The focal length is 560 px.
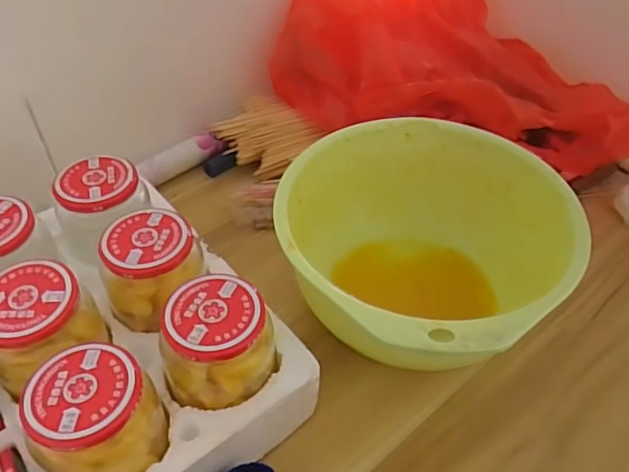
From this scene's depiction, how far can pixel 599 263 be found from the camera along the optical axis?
1.903 ft

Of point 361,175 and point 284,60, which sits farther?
point 284,60

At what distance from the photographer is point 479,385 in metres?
0.49

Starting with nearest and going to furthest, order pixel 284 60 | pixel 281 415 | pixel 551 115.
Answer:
pixel 281 415 → pixel 551 115 → pixel 284 60

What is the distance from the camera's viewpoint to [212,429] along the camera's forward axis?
1.284 ft

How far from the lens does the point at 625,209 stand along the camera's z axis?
62.0cm

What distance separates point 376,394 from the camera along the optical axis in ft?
1.62

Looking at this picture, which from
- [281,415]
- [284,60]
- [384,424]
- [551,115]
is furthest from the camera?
[284,60]

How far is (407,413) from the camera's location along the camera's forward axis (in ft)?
1.56

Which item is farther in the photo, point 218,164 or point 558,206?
point 218,164

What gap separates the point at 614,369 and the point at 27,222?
52.5 centimetres

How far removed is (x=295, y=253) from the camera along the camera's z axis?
435 millimetres

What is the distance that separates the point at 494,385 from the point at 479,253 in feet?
0.46

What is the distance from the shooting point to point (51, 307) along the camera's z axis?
387 millimetres

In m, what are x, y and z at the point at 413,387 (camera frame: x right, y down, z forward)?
(0.087, 0.133, 0.489)

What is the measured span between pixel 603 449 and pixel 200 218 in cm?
45.1

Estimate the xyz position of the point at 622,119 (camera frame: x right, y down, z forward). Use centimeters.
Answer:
(30.8, -11.7, 56.0)

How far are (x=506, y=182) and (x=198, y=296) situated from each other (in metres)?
0.32

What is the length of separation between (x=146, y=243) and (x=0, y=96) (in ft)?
0.85

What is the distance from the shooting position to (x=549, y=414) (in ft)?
1.56

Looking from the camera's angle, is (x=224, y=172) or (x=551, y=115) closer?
(x=551, y=115)

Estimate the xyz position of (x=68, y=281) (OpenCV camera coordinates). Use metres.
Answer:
(-0.176, 0.032, 0.401)

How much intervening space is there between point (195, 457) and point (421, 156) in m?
0.36
